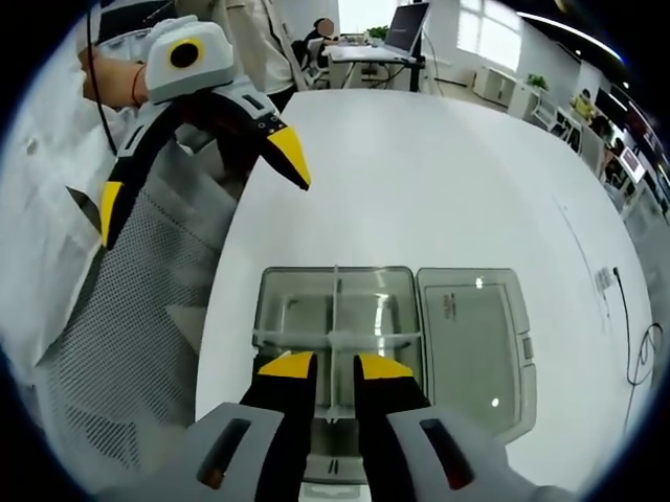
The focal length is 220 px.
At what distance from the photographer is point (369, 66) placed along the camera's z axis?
2.80 m

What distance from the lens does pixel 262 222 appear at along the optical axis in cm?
26.0

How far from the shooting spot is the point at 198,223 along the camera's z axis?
0.758 ft

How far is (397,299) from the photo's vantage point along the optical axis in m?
0.19

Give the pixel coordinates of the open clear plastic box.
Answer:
(335, 315)

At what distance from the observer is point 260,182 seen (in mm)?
302

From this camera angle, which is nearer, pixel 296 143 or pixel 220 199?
pixel 296 143

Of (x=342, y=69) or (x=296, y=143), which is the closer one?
(x=296, y=143)

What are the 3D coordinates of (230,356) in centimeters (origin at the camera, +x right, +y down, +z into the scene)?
(-9.9, 9.5, 17.6)

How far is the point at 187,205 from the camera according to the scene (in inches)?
8.55

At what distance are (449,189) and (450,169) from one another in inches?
2.12

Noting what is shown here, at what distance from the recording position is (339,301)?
199 mm

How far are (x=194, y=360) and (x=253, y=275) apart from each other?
0.12 m

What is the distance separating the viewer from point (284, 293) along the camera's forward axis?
0.636 ft

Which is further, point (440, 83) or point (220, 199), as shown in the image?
point (440, 83)

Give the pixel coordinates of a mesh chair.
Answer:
[135,303]

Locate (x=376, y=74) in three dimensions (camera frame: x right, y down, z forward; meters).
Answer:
(0.704, -3.161, 2.864)

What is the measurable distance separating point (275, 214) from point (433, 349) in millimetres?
225

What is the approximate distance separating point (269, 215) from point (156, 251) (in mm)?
145
